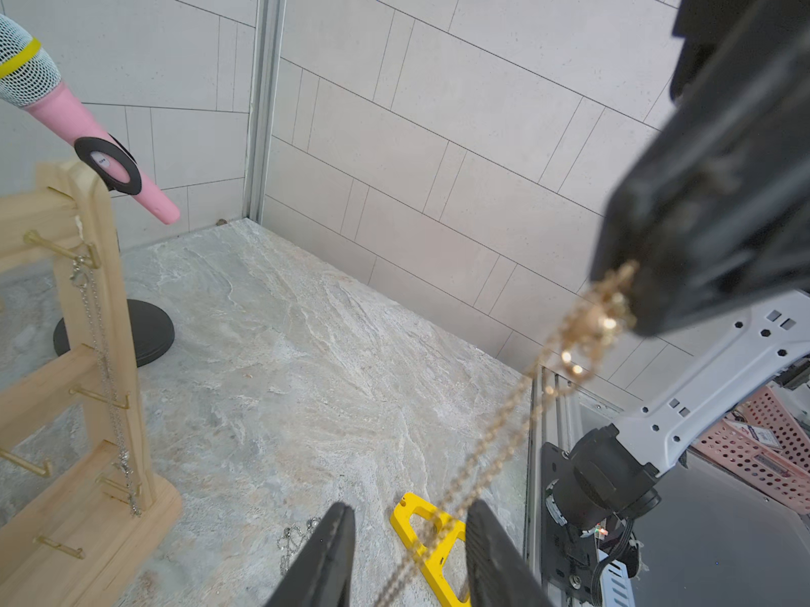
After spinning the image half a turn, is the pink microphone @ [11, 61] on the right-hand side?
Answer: yes
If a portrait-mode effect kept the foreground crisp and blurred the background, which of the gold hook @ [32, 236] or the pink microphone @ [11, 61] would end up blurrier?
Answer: the pink microphone
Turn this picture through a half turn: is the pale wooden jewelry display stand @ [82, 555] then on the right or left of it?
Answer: right
